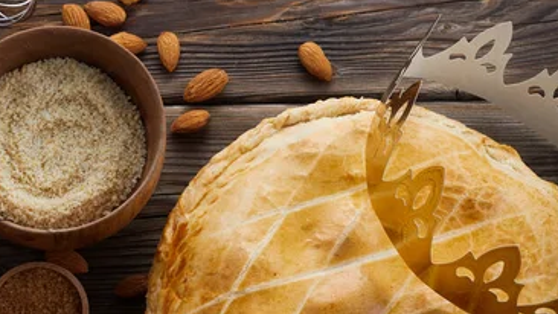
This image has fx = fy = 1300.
Question: What's the depth to the small wooden bowl located at (40, 52)?
Answer: 22.6 in.

